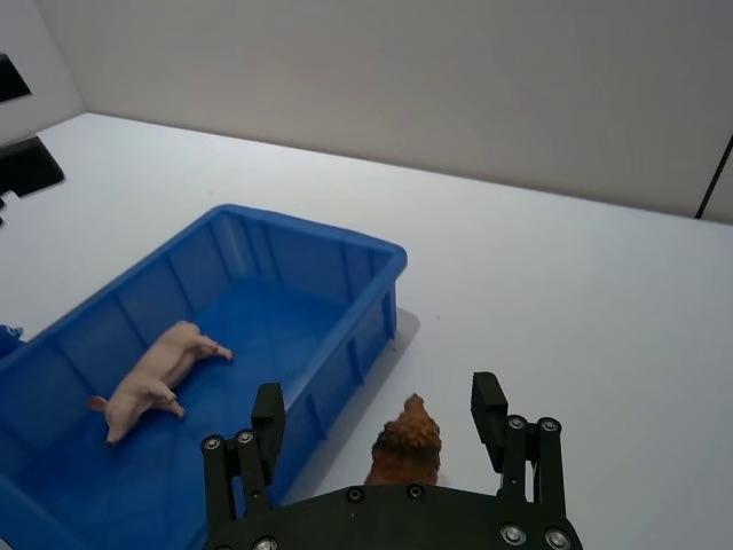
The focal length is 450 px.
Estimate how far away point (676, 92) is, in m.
0.374
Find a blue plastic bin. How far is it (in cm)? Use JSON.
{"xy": [293, 292], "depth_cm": 38.8}
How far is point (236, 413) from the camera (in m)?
0.304
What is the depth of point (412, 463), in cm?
20.9
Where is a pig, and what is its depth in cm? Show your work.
Location: (146, 389)
Endpoints: (139, 362), (184, 413)
Span in pixels = √((184 − 139)² + (413 − 362)²) = 68 px
Physical span ≈ 4.6 cm
Depth = focal length × physical span / span in pixels = 450 × 4.6 / 68 = 30.4 cm
